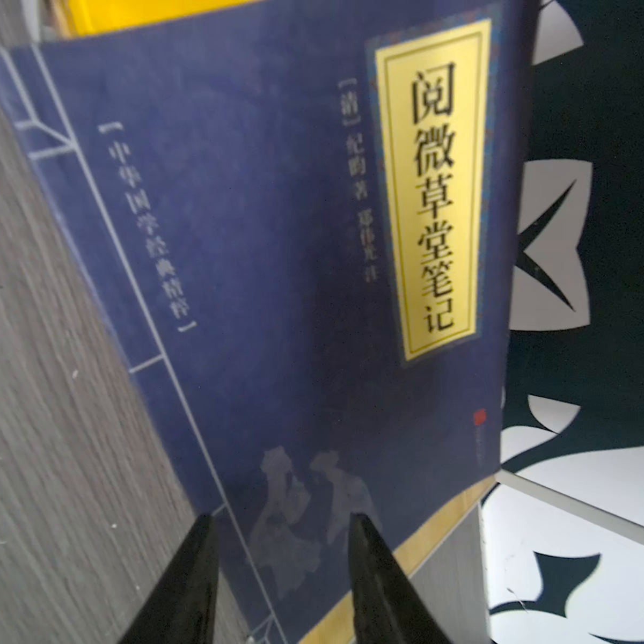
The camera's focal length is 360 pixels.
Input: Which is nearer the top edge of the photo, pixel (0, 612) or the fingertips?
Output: The fingertips are nearer the top of the photo than pixel (0, 612).
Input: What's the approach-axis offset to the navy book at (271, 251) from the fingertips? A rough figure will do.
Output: Still 4cm.
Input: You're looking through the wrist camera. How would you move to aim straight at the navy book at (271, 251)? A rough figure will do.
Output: That's 0cm left and 6cm up.
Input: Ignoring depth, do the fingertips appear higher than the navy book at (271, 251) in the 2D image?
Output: No.
